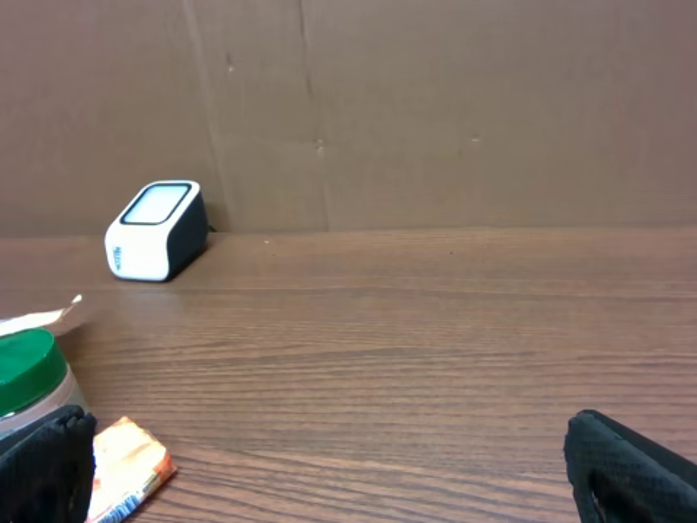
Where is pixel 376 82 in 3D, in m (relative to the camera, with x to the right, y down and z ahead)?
(0.033, -0.212, 0.555)

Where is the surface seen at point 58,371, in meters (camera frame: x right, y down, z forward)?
(-0.193, 0.073, 0.309)

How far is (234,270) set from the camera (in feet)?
1.885

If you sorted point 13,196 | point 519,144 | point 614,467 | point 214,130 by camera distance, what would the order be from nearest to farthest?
point 614,467 < point 519,144 < point 214,130 < point 13,196

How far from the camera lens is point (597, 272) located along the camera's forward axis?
19.23 inches

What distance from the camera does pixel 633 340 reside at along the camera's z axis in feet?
1.272

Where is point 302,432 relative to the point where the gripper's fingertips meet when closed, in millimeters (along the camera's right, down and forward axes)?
(-31, 87, 239)

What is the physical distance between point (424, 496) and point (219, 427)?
0.507 ft

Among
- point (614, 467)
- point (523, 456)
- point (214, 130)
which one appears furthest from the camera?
point (214, 130)

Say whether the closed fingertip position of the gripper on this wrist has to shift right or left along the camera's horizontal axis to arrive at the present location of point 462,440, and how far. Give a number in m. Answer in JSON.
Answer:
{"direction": "right", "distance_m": 0.078}

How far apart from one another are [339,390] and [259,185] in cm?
36.5

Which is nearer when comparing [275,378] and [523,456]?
[523,456]

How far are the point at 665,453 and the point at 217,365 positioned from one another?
0.381 meters

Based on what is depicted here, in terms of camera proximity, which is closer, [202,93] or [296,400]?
[296,400]

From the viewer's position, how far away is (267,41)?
21.90 inches

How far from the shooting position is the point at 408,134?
0.577 metres

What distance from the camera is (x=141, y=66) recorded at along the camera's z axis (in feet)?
1.981

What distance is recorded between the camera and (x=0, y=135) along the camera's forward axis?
0.710 m

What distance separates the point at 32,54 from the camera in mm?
633

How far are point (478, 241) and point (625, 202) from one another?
180mm

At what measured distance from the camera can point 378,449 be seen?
1.034 ft

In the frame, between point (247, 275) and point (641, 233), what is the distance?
46.6cm

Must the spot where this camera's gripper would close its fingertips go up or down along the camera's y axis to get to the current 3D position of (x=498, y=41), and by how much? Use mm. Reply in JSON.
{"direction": "up", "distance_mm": 274}

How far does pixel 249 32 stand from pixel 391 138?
211 mm

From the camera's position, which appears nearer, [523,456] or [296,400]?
[523,456]

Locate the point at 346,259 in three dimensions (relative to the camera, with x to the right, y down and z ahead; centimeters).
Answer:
(-0.3, -0.3, 57.3)

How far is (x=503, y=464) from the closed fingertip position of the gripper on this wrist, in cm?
24.2
